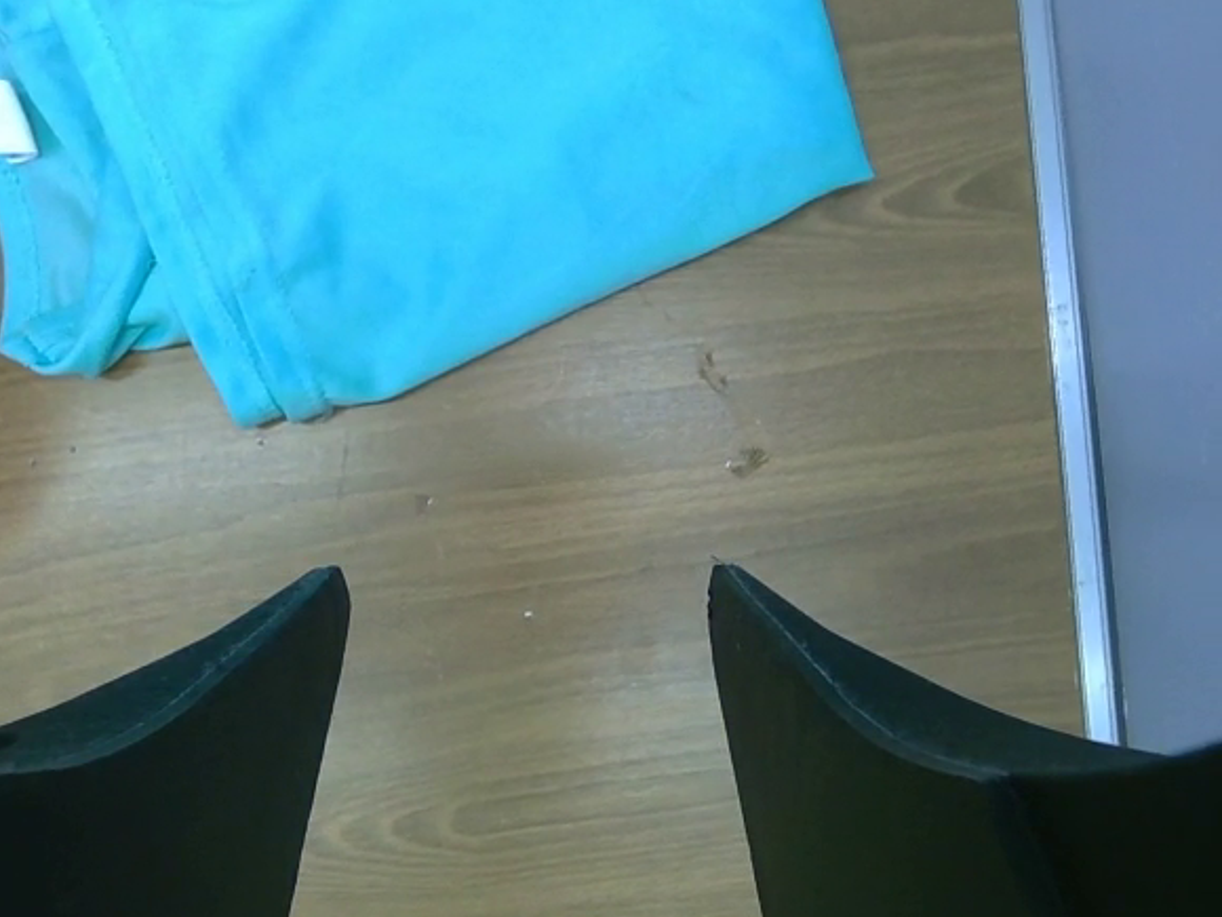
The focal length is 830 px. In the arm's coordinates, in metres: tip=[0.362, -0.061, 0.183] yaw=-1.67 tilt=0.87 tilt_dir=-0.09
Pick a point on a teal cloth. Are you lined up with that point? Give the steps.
Teal cloth: at (407, 157)
Going straight down, the gripper lands at: (550, 528)
Gap right in the image ≈ -0.050 m
Gap up in the image ≈ 0.135 m
Image right, in the arm's axes = (cos(yaw), sin(yaw)) = (cos(-1.67), sin(-1.67)) = (-0.099, -0.995)
Image up, in the arm's axes = (-sin(yaw), cos(yaw)) = (0.995, -0.099)
Move = gap right × image right + gap up × image up = -0.050 × (-0.099, -0.995) + 0.135 × (0.995, -0.099) = (0.139, 0.036) m
Goal = tip + move = (0.362, -0.061) + (0.139, 0.036) = (0.501, -0.025) m
Distance to move = √(0.139² + 0.036²) = 0.144 m
Lined up (within 0.02 m)? 0.144 ≥ 0.02, so no
